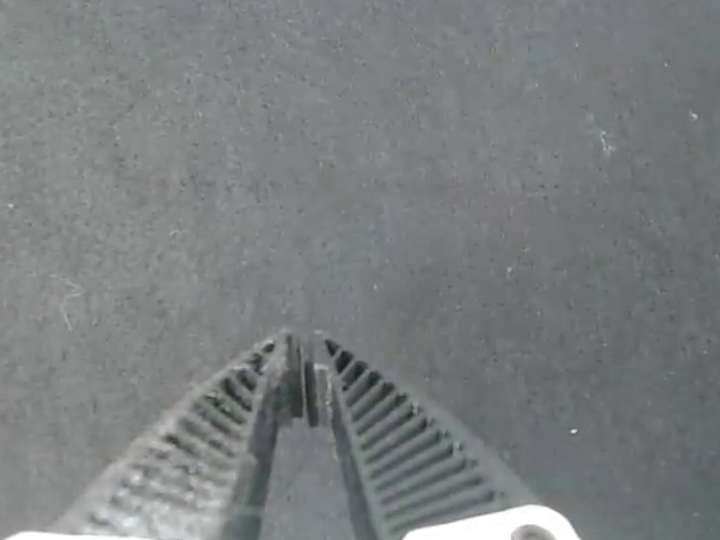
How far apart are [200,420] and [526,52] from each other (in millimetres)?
154

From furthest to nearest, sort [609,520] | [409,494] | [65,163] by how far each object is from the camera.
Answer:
[65,163] > [609,520] > [409,494]

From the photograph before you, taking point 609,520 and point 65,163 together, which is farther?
point 65,163

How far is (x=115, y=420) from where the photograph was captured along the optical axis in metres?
0.173

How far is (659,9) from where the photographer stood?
0.639 feet

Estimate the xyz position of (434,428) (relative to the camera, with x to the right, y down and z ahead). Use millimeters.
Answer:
(12, 26, 101)

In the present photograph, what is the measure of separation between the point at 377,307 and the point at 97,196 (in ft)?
0.306

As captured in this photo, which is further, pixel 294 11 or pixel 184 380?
pixel 294 11

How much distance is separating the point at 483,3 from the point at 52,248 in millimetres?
156

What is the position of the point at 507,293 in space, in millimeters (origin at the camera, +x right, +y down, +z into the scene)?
(43, 7, 178)

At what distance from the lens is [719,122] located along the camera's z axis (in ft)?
0.614

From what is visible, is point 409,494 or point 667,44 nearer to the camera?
point 409,494

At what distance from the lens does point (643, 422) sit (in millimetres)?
170

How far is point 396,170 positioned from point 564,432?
0.297 feet

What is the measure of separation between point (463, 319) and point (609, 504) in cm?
6.3

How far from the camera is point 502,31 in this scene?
0.637 feet

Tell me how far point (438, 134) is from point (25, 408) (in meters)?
0.148

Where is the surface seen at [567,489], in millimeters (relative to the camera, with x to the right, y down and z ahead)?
(57, 60, 167)

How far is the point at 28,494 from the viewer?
0.169 m

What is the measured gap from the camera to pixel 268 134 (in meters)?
0.188

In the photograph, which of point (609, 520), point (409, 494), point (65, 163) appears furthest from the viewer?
point (65, 163)

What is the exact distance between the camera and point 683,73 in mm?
190

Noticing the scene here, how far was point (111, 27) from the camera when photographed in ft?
0.647
